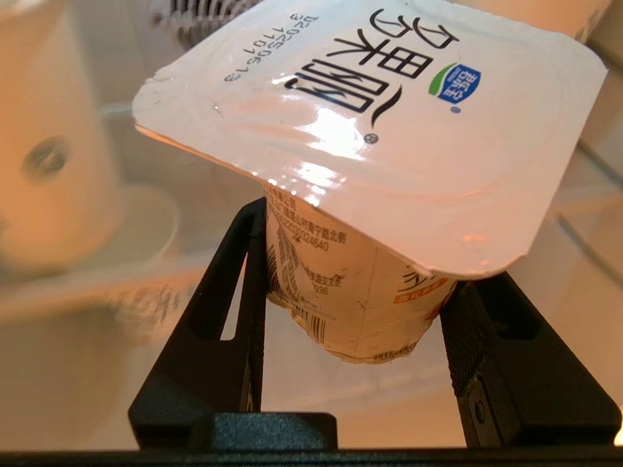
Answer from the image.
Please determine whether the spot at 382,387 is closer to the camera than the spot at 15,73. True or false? False
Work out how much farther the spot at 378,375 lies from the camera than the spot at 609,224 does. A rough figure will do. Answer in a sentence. With the spot at 609,224 set to zero depth, the spot at 378,375 sits at 10 cm.
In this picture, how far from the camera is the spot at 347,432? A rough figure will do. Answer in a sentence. From the viewpoint of this photo, the spot at 347,432 is 27 cm away.
